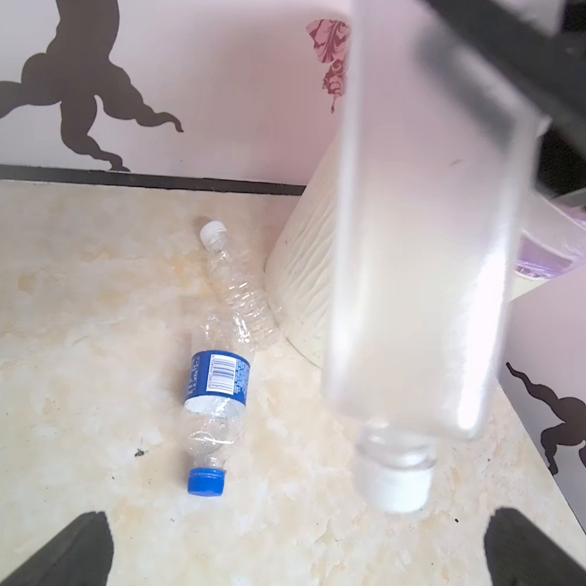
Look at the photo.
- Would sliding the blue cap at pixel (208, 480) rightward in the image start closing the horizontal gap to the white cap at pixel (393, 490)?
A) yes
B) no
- A) yes
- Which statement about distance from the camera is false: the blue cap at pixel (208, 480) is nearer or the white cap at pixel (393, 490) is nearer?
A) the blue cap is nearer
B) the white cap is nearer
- A) the blue cap is nearer
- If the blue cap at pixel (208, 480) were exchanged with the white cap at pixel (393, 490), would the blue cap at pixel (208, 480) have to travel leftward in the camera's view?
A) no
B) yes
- A) no
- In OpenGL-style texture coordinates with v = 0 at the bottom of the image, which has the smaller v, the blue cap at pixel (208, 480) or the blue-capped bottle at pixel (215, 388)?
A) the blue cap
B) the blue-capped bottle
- A) the blue cap
